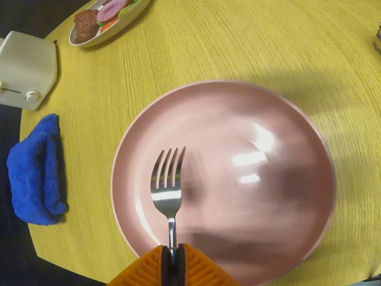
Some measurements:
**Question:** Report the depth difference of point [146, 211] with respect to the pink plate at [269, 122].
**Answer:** 3.2cm

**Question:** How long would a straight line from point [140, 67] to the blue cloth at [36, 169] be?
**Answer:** 21.9cm

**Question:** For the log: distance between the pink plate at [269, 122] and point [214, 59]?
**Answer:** 9.9cm

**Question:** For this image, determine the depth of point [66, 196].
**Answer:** 25.9cm

